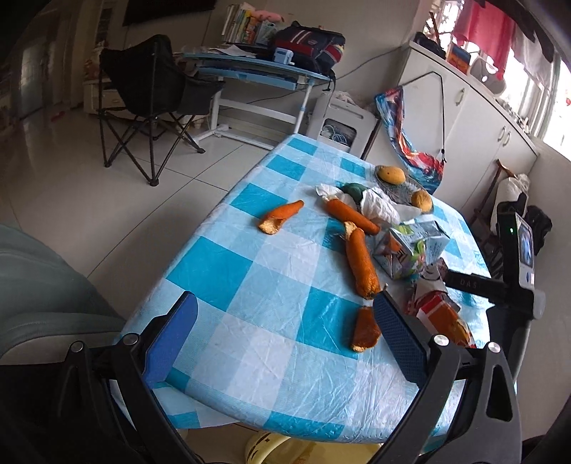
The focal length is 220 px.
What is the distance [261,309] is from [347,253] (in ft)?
0.360

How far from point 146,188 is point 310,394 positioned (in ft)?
3.337

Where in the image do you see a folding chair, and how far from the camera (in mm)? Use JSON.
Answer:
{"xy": [150, 104], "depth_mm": 614}

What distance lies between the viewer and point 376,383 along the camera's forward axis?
0.133 meters

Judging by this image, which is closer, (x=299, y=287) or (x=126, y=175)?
(x=299, y=287)

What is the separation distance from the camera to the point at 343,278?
0.683 feet

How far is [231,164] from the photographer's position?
45.65 inches

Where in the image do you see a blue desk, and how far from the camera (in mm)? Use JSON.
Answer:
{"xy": [257, 71], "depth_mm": 886}

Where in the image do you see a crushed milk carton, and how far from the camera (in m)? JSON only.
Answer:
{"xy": [410, 252], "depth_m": 0.199}

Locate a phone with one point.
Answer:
[525,250]

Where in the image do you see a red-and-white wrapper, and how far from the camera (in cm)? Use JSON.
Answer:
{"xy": [441, 311], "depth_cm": 16.1}

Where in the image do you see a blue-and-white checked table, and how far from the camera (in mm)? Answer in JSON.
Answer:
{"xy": [250, 271], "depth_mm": 185}

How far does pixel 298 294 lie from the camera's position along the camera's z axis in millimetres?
182

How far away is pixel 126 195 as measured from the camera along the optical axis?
0.784m

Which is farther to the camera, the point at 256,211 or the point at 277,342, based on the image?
the point at 256,211

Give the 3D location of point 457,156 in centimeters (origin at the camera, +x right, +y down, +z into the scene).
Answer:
(105.2, -45.7, 96.9)

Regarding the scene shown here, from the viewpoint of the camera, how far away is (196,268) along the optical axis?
17.0cm

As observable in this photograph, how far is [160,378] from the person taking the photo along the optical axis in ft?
0.202

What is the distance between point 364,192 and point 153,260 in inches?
25.83

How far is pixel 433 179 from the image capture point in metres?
1.059

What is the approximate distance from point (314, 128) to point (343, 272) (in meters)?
1.165

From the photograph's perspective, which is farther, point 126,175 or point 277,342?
point 126,175

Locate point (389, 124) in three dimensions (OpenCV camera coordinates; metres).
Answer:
(0.565, -0.583, 0.988)
